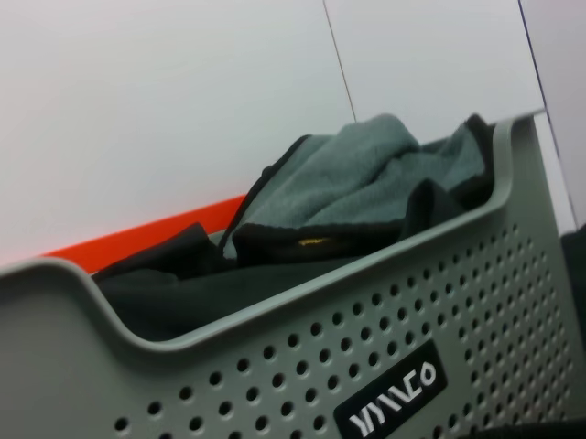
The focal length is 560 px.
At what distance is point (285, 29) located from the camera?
534mm

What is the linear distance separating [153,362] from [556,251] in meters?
0.21

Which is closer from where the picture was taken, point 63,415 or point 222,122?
point 63,415

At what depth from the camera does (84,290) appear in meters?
0.15

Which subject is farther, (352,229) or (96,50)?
(96,50)

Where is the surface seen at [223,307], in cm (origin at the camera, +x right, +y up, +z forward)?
(-2.1, -2.9, 18.7)

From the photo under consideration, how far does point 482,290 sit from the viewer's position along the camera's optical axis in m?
0.25

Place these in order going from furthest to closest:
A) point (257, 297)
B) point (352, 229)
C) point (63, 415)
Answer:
1. point (352, 229)
2. point (257, 297)
3. point (63, 415)

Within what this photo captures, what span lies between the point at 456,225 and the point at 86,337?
0.485ft

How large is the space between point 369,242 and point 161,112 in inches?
9.75

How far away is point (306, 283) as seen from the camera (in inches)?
7.63

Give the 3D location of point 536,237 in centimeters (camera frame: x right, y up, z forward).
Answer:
(12.1, -0.7, 27.4)

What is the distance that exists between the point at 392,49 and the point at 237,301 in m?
0.50

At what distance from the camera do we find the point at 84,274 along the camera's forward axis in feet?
0.50

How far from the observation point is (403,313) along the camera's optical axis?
0.22 metres

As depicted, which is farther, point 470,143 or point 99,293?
point 470,143

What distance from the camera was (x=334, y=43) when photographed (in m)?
0.57

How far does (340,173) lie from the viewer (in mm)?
341

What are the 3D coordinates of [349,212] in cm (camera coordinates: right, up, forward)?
(3.3, 0.5, 29.7)

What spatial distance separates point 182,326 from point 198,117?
320mm

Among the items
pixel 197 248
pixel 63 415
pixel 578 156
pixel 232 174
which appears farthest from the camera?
pixel 578 156

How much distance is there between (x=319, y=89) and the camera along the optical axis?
0.55 meters

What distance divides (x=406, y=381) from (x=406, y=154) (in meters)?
0.18
